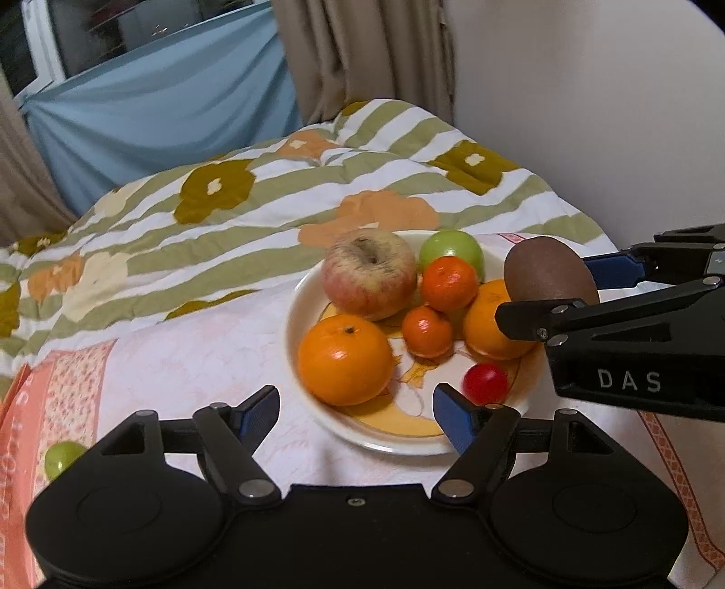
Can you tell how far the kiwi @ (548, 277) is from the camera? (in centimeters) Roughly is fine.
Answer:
14 cm
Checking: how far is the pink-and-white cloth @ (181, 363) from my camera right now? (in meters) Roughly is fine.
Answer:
0.28 m
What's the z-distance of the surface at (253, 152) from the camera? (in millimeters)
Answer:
1024 mm
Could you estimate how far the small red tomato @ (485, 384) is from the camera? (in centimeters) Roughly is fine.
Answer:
19 cm
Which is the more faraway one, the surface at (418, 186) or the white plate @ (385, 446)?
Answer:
The surface at (418, 186)
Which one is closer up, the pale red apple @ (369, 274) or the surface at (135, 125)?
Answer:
The pale red apple @ (369, 274)
